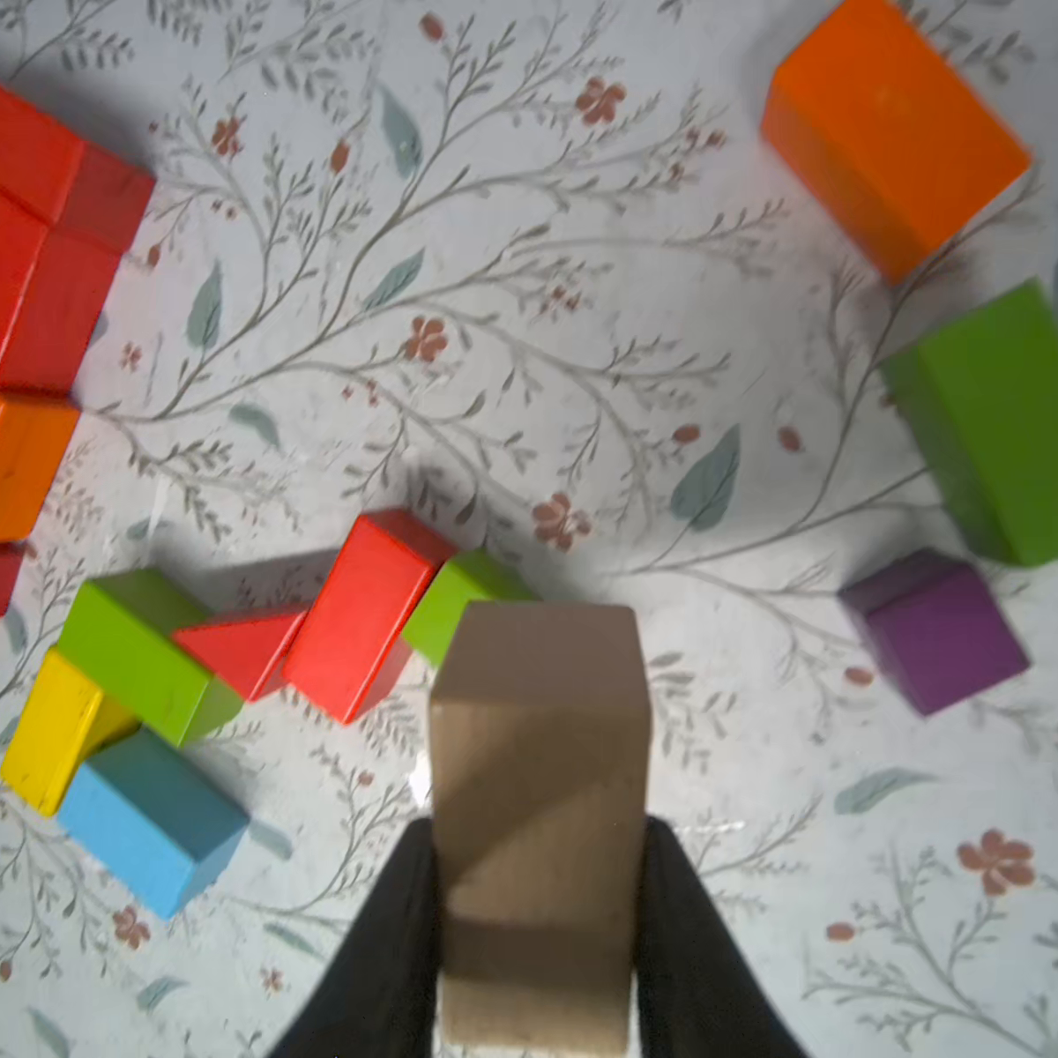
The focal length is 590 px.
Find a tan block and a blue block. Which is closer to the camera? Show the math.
Tan block: at (540, 692), depth ≈ 8.0 cm
Blue block: at (145, 813), depth ≈ 21.7 cm
Comparison: 8.0 < 21.7
Answer: tan block
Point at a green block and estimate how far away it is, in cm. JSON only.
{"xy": [998, 406], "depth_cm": 14.7}
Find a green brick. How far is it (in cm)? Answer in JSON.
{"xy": [475, 578], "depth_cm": 18.0}
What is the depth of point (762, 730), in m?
0.192
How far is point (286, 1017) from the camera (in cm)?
24.0
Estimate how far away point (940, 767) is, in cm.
18.0
